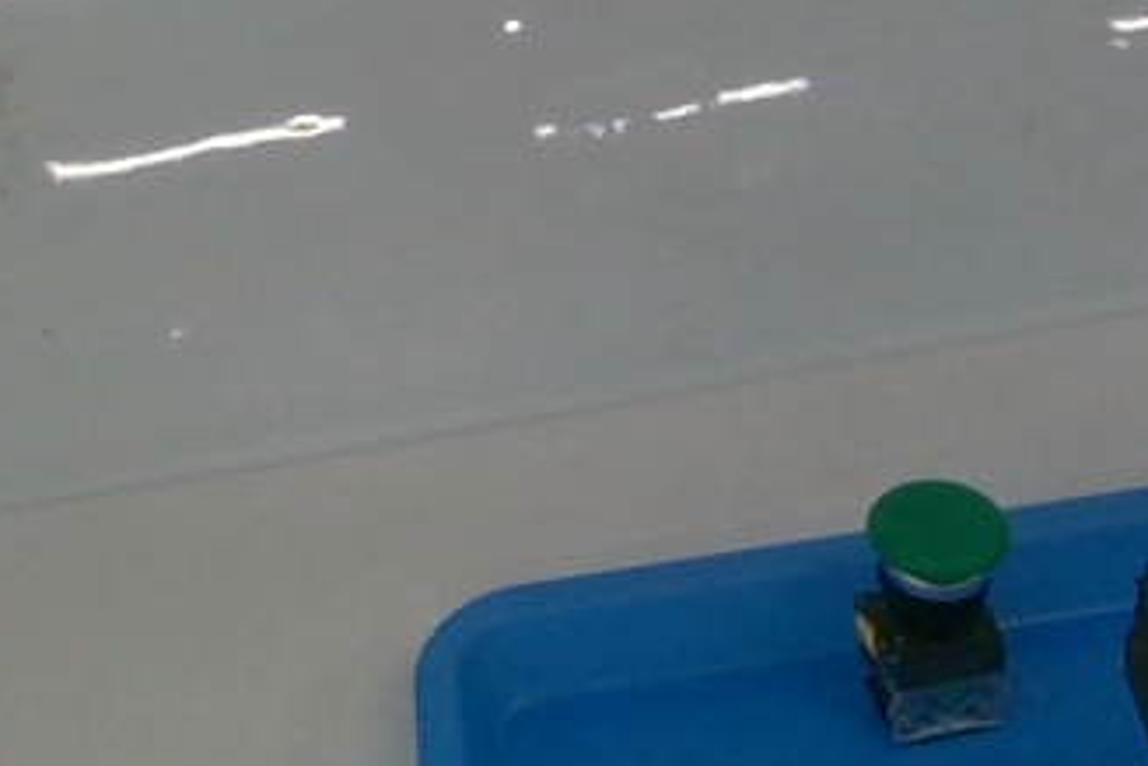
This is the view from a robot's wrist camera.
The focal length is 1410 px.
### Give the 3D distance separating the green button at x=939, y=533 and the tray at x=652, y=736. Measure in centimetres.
11.2 centimetres

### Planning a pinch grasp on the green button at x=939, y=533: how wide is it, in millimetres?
Roughly 37 millimetres.

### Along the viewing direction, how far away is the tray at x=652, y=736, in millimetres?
438 millimetres, roughly.

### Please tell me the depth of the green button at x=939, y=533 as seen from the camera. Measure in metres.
The depth is 0.390 metres.

